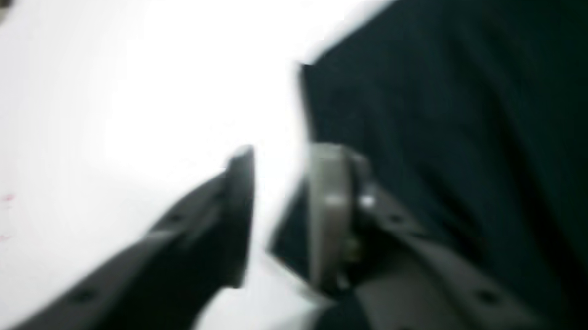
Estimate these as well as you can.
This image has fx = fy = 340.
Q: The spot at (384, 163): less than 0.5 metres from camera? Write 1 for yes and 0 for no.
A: 1
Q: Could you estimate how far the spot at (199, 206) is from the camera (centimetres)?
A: Depth: 8.8 centimetres.
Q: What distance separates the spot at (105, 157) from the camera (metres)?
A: The spot at (105, 157) sits about 0.273 metres away.
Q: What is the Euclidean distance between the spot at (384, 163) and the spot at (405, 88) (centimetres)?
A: 5.3 centimetres
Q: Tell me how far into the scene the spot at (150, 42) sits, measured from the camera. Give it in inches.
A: 11.8 inches from the camera.
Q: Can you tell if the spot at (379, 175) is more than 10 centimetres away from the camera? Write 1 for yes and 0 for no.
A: 1
